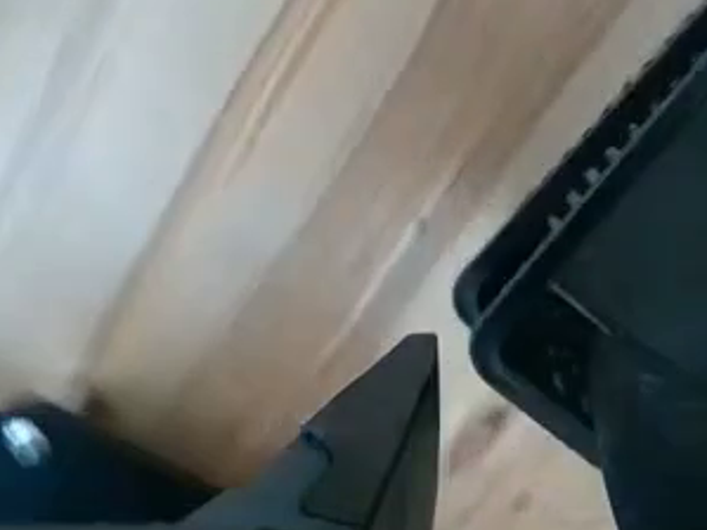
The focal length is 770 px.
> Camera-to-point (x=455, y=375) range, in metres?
0.212
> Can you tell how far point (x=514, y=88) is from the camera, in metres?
0.184
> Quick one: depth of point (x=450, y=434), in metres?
0.219
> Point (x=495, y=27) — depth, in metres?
0.180
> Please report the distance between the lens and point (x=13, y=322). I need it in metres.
0.216
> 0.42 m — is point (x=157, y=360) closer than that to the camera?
Yes.
